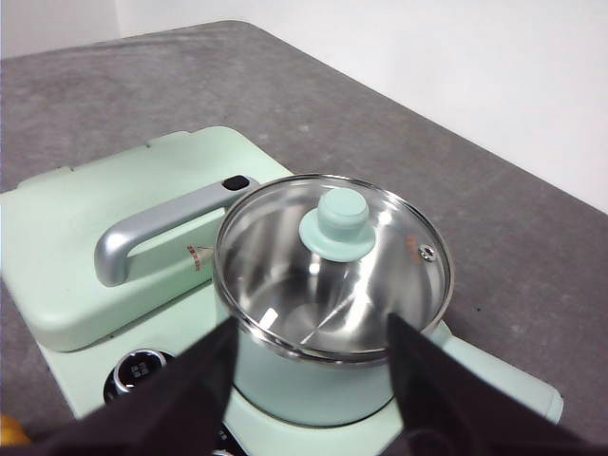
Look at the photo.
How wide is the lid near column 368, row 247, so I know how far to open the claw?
0.154m.

